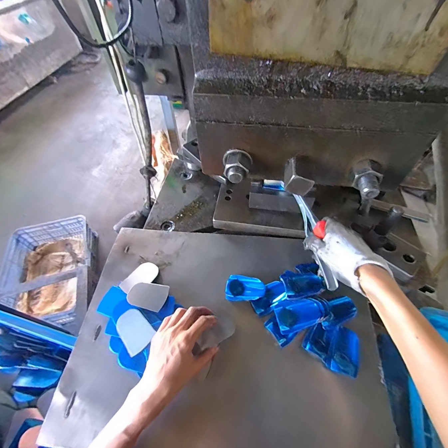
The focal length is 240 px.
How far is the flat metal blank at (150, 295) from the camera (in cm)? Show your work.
Edge pixels: (128, 291), (165, 301)
Physical span ≈ 6.5 cm
Span in pixels = sqrt((165 - 128)^2 + (301 - 291)^2) = 38 px
Depth = focal length * physical span / span in pixels = 240 * 6.5 / 38 = 41.1 cm
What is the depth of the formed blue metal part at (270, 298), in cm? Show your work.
Edge pixels: (254, 311), (283, 284)
Physical span ≈ 6.5 cm
Span in pixels = sqrt((283 - 254)^2 + (311 - 284)^2) = 40 px
Depth = focal length * physical span / span in pixels = 240 * 6.5 / 40 = 39.0 cm
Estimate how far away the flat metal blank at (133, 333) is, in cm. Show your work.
Edge pixels: (120, 315), (145, 347)
Physical span ≈ 6.3 cm
Span in pixels = sqrt((145 - 120)^2 + (347 - 315)^2) = 41 px
Depth = focal length * physical span / span in pixels = 240 * 6.3 / 41 = 36.9 cm
